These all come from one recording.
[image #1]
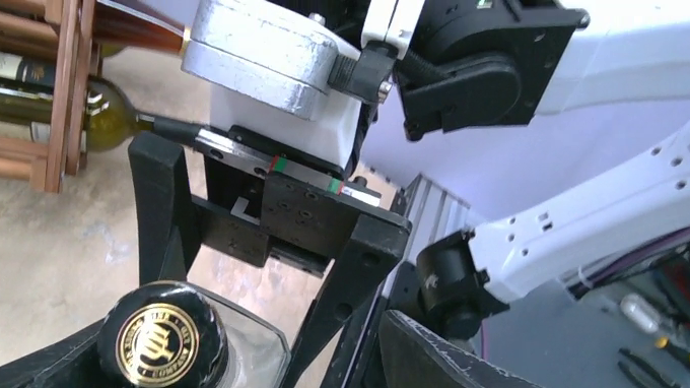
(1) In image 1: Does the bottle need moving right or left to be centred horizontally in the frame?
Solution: right
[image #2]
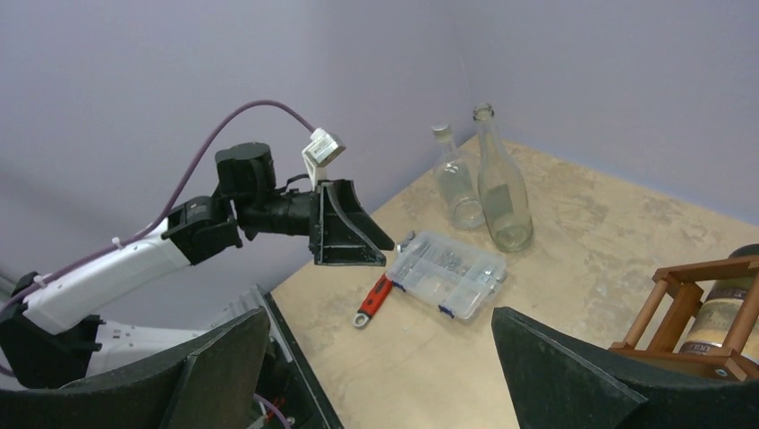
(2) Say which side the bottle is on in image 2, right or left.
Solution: right
